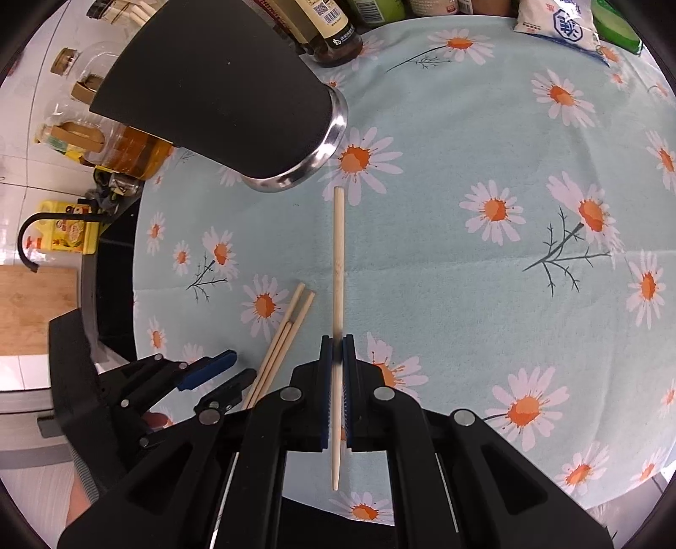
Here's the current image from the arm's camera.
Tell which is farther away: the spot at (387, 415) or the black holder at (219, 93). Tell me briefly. I'd go with the black holder at (219, 93).
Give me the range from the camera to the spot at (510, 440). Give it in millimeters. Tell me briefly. About 118 millimeters.
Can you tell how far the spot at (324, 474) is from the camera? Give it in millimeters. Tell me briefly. Maybe 176 millimeters.
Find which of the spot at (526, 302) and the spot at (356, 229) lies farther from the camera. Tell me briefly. The spot at (356, 229) is deeper.
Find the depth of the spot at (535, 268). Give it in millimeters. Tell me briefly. 122 millimeters, roughly.
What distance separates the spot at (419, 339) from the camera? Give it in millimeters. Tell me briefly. It's about 152 millimeters away.
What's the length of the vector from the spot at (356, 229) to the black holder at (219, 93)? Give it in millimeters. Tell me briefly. I get 123 millimeters.
